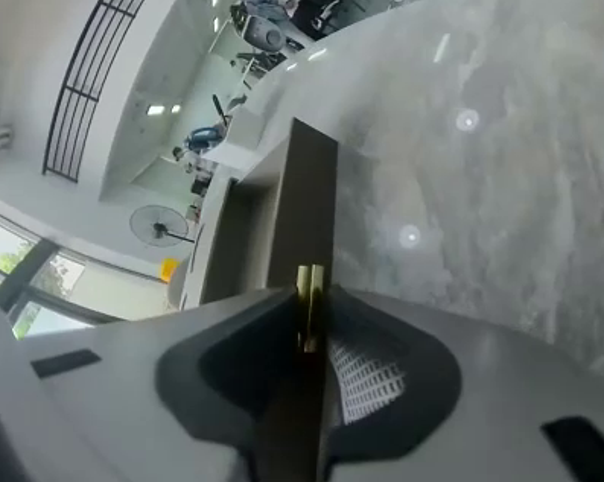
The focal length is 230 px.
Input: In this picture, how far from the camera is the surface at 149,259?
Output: 3193 millimetres
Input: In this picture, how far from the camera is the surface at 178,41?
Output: 3264 millimetres
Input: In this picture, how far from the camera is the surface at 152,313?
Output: 2899 millimetres
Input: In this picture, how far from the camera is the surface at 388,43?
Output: 130 millimetres
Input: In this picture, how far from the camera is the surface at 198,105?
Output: 5630 millimetres
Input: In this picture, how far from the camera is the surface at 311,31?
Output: 2056 millimetres
